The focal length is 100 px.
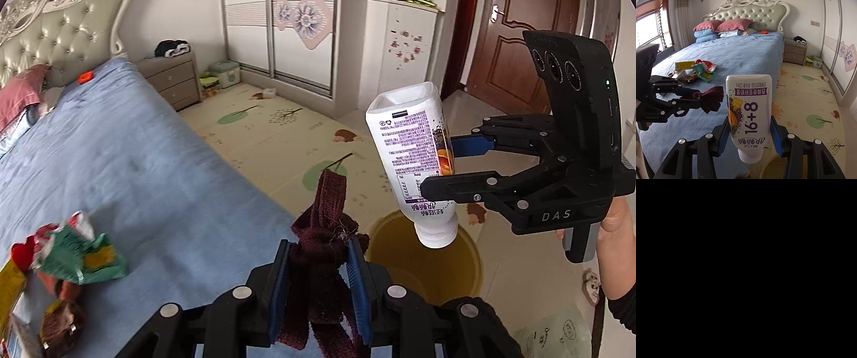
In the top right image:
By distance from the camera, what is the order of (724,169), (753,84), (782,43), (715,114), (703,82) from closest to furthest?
(753,84) → (724,169) → (715,114) → (703,82) → (782,43)

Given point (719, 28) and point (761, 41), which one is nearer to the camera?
point (761, 41)

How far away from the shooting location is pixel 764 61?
484 millimetres

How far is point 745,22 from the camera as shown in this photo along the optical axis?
4.544ft

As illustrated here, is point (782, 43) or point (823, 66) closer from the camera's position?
point (782, 43)

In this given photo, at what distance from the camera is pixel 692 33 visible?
198.2cm

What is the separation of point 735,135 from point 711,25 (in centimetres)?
197.0

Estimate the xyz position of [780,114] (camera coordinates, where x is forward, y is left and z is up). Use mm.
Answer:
(793, -300, -225)

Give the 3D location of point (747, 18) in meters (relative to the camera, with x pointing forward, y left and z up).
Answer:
(1.561, -0.013, 1.460)

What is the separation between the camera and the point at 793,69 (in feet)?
4.67

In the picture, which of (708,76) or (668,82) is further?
(708,76)

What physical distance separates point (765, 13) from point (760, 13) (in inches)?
4.00

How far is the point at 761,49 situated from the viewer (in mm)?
627

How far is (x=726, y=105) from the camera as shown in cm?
25.6

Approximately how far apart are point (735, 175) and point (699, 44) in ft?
6.15

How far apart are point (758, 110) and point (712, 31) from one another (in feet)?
6.29

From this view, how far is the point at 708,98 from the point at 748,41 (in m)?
0.91

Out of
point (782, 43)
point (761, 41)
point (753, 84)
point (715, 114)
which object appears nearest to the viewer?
point (753, 84)

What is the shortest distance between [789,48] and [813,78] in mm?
687

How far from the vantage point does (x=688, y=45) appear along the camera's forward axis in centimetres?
201.0

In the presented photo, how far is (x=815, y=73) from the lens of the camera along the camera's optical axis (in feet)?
4.33

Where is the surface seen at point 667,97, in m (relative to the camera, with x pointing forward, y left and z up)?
(0.303, 0.342, -0.028)

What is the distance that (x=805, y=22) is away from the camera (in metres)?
1.25
